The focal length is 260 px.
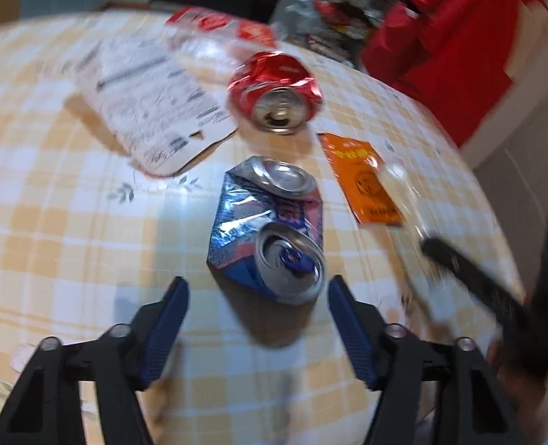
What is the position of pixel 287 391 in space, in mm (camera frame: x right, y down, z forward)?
(10, 109, 144)

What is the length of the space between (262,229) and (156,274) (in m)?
0.071

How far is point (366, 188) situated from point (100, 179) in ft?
0.809

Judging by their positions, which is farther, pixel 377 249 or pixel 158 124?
pixel 377 249

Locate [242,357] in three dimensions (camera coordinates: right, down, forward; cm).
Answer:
(-1.8, 8.3, 14.5)

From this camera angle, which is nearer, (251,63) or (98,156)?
(98,156)

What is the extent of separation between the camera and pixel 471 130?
542 millimetres

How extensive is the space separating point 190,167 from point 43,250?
12.9 cm

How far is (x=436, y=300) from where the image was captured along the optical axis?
9.37 inches

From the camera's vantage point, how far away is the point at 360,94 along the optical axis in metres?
0.412

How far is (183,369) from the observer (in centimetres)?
12.8

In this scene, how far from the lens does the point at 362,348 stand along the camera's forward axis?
0.078m

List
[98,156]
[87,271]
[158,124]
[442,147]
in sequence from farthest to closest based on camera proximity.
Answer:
[442,147] > [158,124] > [98,156] > [87,271]

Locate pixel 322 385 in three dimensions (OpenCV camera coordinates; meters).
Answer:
(0.035, 0.112, 0.154)

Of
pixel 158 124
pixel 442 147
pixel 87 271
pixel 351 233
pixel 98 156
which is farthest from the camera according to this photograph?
pixel 442 147

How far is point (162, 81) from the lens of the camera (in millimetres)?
206

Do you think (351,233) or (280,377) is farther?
(351,233)

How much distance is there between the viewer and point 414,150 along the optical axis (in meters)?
0.389

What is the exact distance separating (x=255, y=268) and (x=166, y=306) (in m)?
0.061

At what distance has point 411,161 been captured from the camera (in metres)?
0.360

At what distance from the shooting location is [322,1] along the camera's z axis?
3.403 feet

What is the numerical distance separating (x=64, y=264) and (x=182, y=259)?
0.080m

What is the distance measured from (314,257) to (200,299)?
76 millimetres
